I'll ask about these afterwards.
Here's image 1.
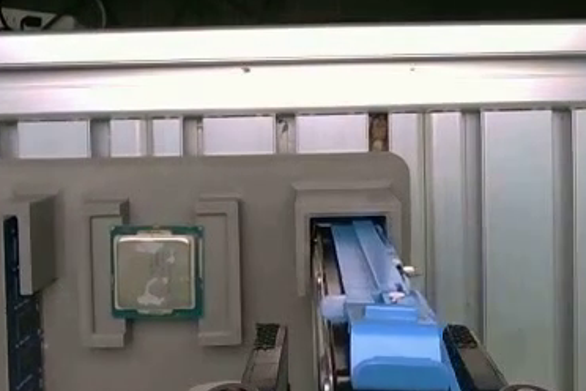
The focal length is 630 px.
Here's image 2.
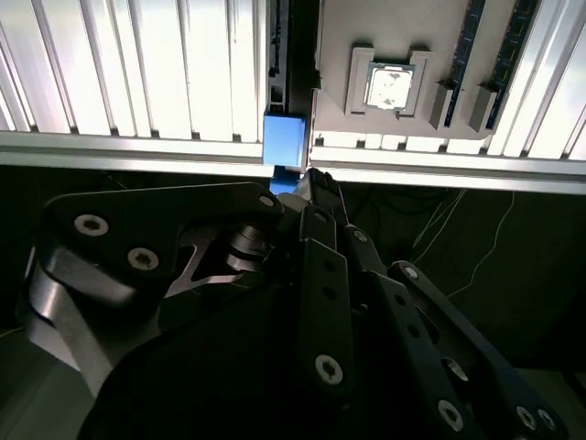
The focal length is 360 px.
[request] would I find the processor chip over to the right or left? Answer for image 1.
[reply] Left
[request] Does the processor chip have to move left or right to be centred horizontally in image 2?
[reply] Left
